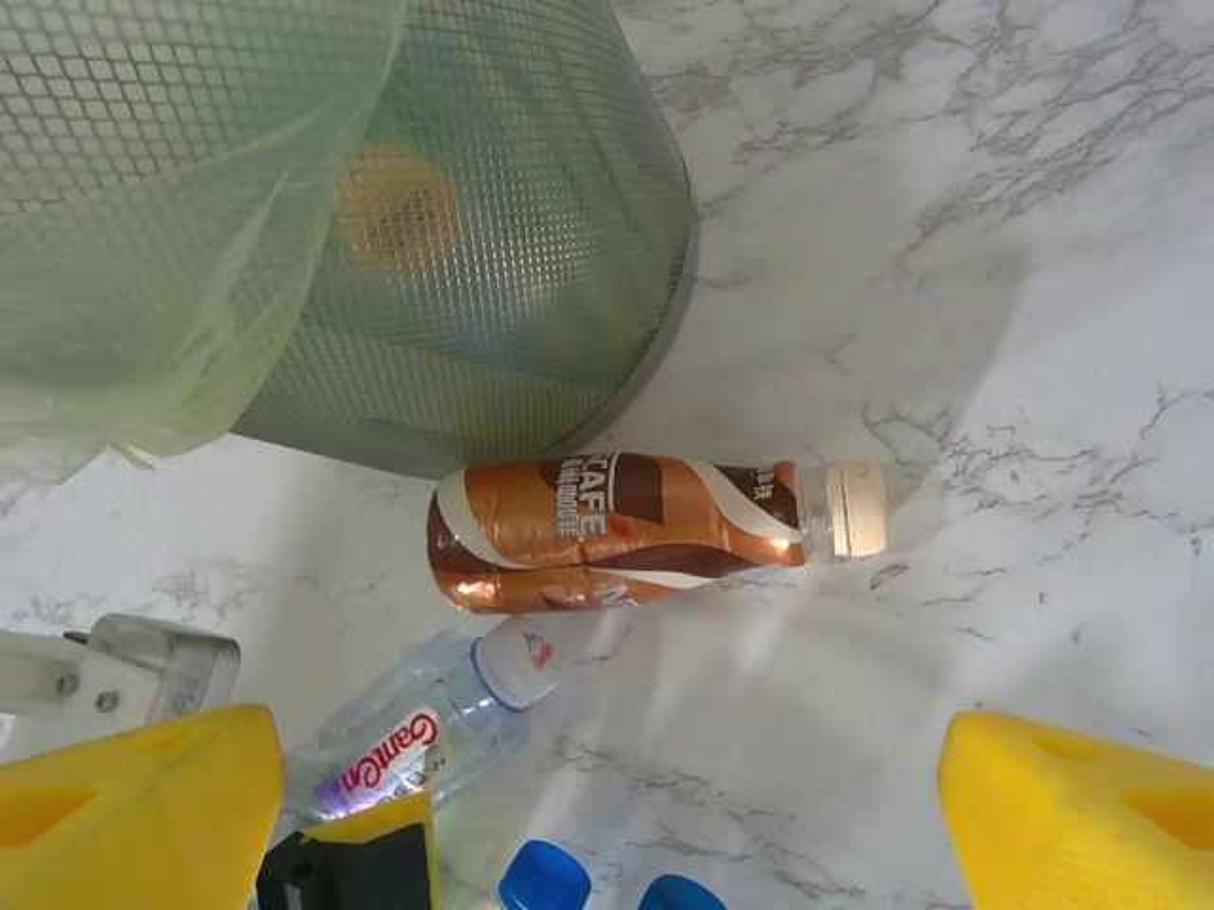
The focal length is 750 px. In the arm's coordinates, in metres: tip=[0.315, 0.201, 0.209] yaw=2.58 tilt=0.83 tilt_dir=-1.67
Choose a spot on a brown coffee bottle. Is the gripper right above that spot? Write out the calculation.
Brown coffee bottle: at (626, 531)
Spot straight below the gripper: (858, 711)
Gap right in the picture ≈ -0.063 m
Gap up in the picture ≈ 0.060 m
Picture right, in the arm's axes = (cos(yaw), sin(yaw)) = (cos(2.58), sin(2.58)) = (-0.846, 0.533)
Picture up, in the arm's axes = (-sin(yaw), cos(yaw)) = (-0.533, -0.846)
Move = gap right × picture right + gap up × picture up = -0.063 × (-0.846, 0.533) + 0.060 × (-0.533, -0.846) = (0.021, -0.084) m
Goal = tip + move = (0.315, 0.201) + (0.021, -0.084) = (0.336, 0.117) m
Distance to move = √(0.021² + (-0.084)²) = 0.087 m
Lined up (within 0.02 m)? 0.087 ≥ 0.02, so no
